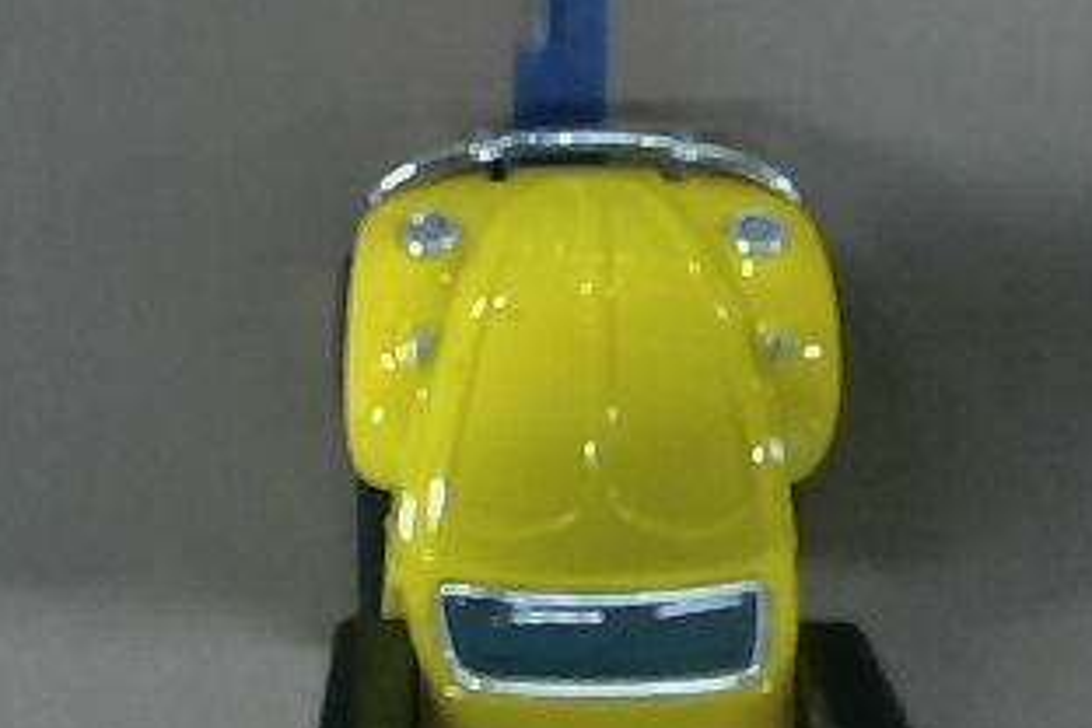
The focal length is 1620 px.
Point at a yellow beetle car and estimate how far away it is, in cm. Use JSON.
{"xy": [589, 309], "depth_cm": 14.4}
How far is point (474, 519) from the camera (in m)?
0.139
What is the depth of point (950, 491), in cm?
17.2
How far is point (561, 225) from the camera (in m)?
0.147
